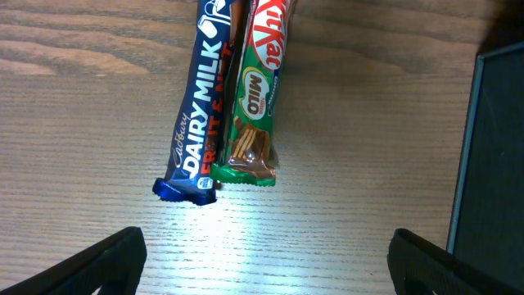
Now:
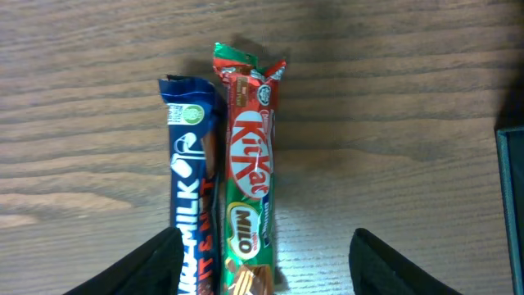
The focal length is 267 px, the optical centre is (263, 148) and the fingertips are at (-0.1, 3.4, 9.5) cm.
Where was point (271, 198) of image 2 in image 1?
[280, 75]
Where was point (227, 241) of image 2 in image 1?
[238, 101]
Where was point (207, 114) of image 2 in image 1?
out of view
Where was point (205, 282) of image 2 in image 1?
[212, 138]
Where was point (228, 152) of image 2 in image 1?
[251, 21]
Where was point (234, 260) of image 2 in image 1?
[241, 119]
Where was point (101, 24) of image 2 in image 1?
out of view
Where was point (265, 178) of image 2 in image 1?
[279, 53]
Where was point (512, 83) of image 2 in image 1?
[499, 16]
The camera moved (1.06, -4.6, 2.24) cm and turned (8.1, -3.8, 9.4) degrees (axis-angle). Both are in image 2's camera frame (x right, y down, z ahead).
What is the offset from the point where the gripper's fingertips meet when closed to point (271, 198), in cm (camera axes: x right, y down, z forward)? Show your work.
Same point in image 1: (280, 75)
Lens distortion: small
Without the rotation = (280, 75) rotated by (-8.1, 3.8, -9.4) degrees = (288, 111)
Parallax in y = 111 − 198 = -87 px
Pixels from centre = 111 − 148 = -37 px
Depth = (focal length × move down − pixels from centre × move ahead) / parallax = (267 × (-4.6) − (-37) × 2.24) / (-87) = (-1228.2 − (-82.88)) / (-87) = -1145.32 / (-87) = 13.2 cm
Right of the camera = (x − centre x) × depth / focal length = (271 − 263) × 13.2 / 267 = 0.4 cm
Down from the camera = (y − centre y) × depth / focal length = (198 − 148) × 13.2 / 267 = 2.5 cm
From the fingertips = (right, down, depth) − fingertips = (0.4, 2.5, 13.2) − (-0.1, 3.4, 9.5) = (0.5, -0.9, 3.7) cm
Between the fingers? no
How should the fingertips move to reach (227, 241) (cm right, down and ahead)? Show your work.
Same point in image 1: (238, 101)
Lens distortion: small
Without the rotation = (238, 101) rotated by (-8.1, 3.8, -9.4) degrees = (252, 142)
Parallax in y = 142 − 241 = -99 px
Pixels from centre = 142 − 148 = -6 px
Depth = (focal length × move down − pixels from centre × move ahead) / parallax = (267 × (-4.6) − (-6) × 2.24) / (-99) = (-1228.2 − (-13.44)) / (-99) = -1214.76 / (-99) = 12.3 cm
Right of the camera = (x − centre x) × depth / focal length = (227 − 263) × 12.3 / 267 = -1.7 cm
Down from the camera = (y − centre y) × depth / focal length = (241 − 148) × 12.3 / 267 = 4.3 cm
From the fingertips = (right, down, depth) − fingertips = (-1.7, 4.3, 12.3) − (-0.1, 3.4, 9.5) = (-1.6, 0.9, 2.8) cm
Between the fingers? no
